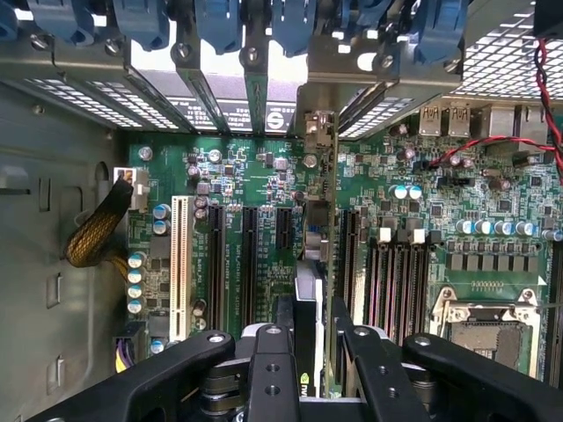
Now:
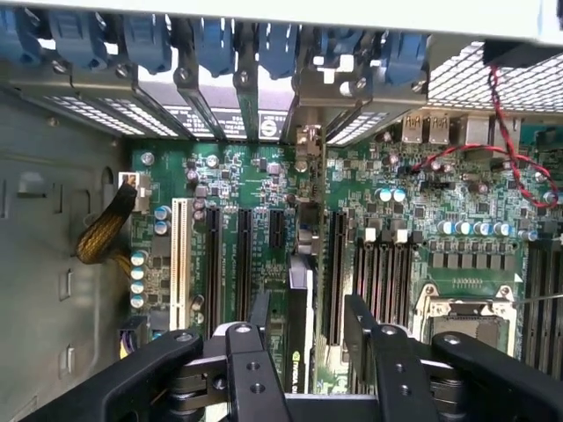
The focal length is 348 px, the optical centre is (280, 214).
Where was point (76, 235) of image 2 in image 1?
[67, 235]
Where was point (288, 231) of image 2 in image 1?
[296, 231]
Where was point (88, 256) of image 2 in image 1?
[78, 258]
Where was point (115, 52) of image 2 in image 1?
[103, 24]
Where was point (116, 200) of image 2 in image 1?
[110, 196]
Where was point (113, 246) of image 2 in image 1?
[108, 247]
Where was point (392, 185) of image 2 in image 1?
[408, 181]
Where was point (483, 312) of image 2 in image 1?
[504, 317]
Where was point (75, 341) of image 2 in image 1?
[65, 351]
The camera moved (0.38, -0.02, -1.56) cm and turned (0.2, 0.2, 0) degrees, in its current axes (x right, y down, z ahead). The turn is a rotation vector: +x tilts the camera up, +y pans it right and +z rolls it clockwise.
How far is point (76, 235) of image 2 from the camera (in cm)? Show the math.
In image 1: (67, 235)
Lens distortion: small
Without the rotation = (67, 235) rotated by (-0.2, -0.2, 0) degrees = (65, 236)
Parallax in x = 65 - 76 = -11 px
Pixels from centre = 65 - 280 = -215 px
Depth = (focal length * move right - pixels from centre * move ahead) / parallax = (348 * 0.38 - (-215) * (-1.56)) / (-11) = (132.24 - 335.4) / (-11) = -203.16 / (-11) = 18.5 cm
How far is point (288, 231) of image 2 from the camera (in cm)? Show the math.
In image 1: (296, 231)
Lens distortion: small
Without the rotation = (296, 231) rotated by (-0.2, -0.2, 0) degrees = (295, 232)
Parallax in x = 295 - 288 = 7 px, too small to triangulate
Estimated depth ~ 23.3 cm
